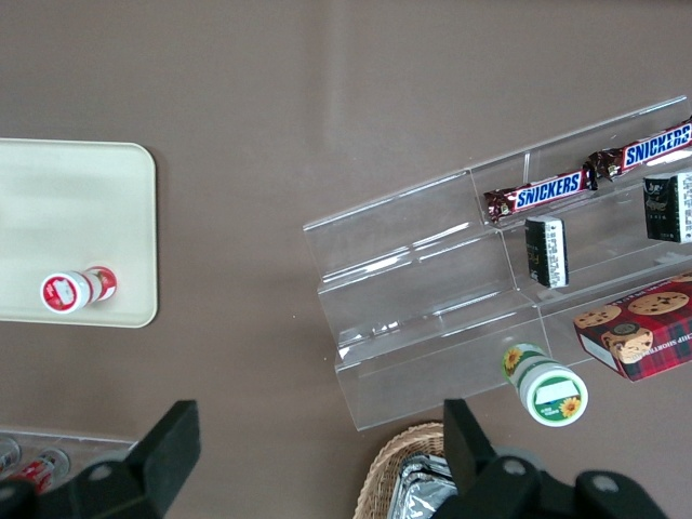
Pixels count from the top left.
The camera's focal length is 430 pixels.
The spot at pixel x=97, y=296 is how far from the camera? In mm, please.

573 mm.

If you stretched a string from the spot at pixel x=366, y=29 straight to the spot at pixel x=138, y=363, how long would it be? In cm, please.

56.0 cm.

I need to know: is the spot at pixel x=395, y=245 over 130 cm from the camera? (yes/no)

No.

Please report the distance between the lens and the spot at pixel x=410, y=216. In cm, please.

57.4 cm.

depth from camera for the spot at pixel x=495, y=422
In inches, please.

24.3 in.

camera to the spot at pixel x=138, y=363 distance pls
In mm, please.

631 mm.

